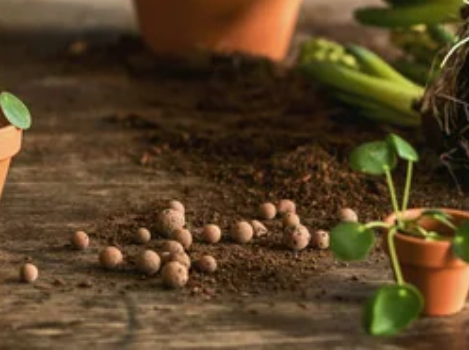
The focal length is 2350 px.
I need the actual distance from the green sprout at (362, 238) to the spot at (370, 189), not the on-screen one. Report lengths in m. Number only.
0.15
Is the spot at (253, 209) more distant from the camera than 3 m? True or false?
False.
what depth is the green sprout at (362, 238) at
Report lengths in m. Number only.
1.29
